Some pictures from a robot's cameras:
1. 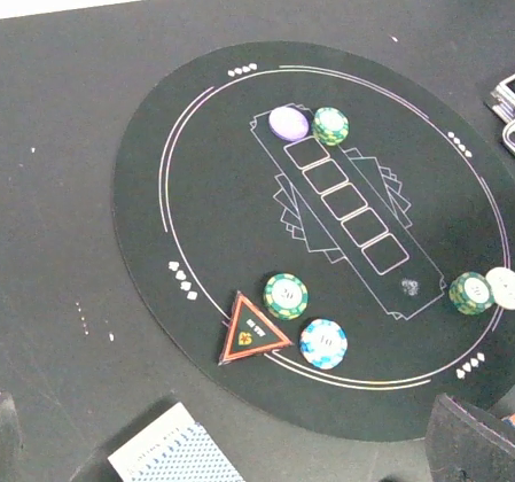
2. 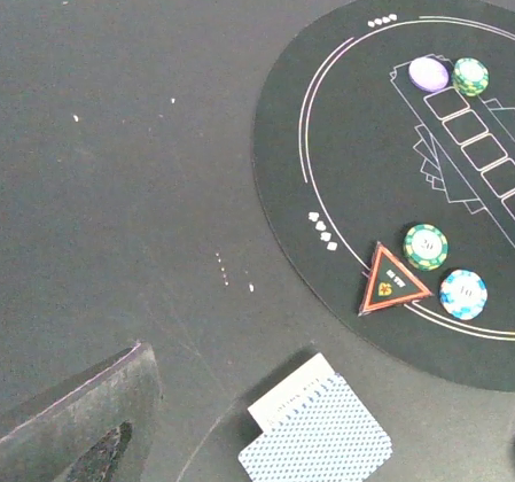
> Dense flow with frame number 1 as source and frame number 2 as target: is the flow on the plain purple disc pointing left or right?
right
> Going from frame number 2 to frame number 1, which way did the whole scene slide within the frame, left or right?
left
